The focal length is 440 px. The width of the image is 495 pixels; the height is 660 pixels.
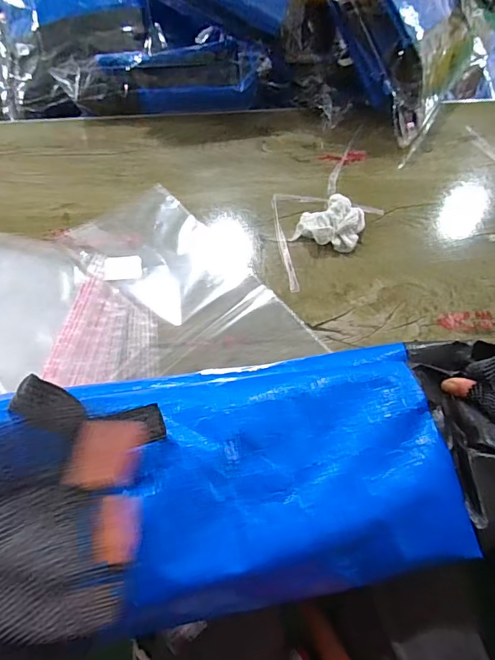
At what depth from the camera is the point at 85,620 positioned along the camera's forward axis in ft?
0.847

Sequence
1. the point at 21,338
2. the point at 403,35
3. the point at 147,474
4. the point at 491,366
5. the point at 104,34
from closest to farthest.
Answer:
the point at 147,474, the point at 491,366, the point at 21,338, the point at 403,35, the point at 104,34

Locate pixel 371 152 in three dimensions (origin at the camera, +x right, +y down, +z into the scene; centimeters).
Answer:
(18.3, -26.1, 65.3)

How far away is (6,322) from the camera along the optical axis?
49.9 cm

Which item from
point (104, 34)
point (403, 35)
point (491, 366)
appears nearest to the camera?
point (491, 366)

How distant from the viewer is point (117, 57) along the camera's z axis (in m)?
0.612

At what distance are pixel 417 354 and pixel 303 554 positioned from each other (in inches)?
9.35

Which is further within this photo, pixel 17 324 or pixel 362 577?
pixel 17 324

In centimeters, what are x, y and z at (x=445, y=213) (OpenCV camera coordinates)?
(26.8, -15.8, 59.9)

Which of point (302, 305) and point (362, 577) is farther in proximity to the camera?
point (302, 305)

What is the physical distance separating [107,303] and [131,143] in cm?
26.2

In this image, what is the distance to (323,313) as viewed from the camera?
523mm

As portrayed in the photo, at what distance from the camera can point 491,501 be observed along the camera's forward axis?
40.5 centimetres

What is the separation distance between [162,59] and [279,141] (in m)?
0.195

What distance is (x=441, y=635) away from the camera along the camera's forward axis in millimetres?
424

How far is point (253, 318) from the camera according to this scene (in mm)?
511

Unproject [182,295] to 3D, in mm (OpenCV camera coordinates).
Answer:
(-76, -40, 522)

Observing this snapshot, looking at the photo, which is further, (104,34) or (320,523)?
(104,34)

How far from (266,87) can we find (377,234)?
290 mm

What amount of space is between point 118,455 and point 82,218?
390 mm

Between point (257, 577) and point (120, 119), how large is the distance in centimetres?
61.8

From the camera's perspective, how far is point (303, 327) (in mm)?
508

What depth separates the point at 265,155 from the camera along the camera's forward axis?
0.628 meters
